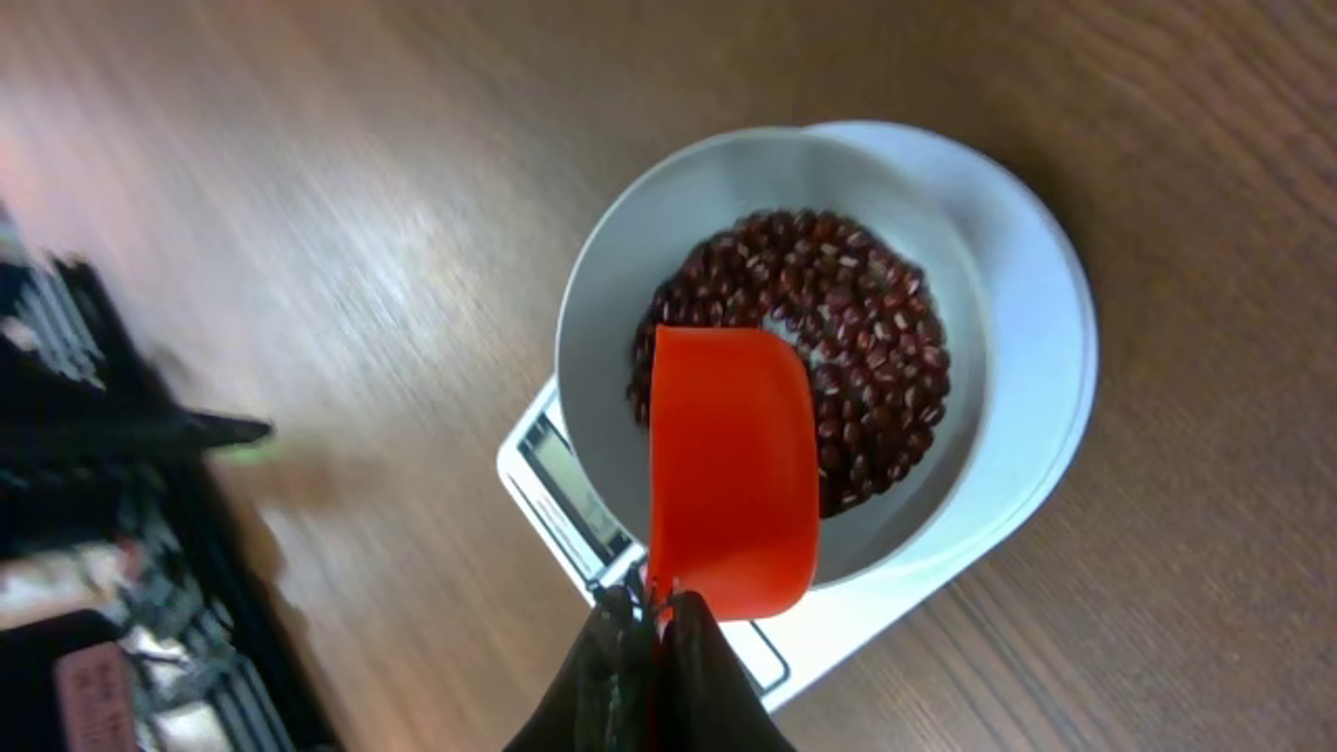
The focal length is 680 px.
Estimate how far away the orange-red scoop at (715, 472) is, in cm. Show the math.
Real size ≈ 2.6 cm
Edges: (651, 472), (814, 474)
Size in pixels = √((814 - 651)² + (474 - 472)²) = 163 px
Distance from the camera = focal length × real size / size in pixels = 680 × 2.6 / 163 = 10.8 cm
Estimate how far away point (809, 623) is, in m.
0.236
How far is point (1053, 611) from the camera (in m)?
0.220
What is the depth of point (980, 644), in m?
0.230
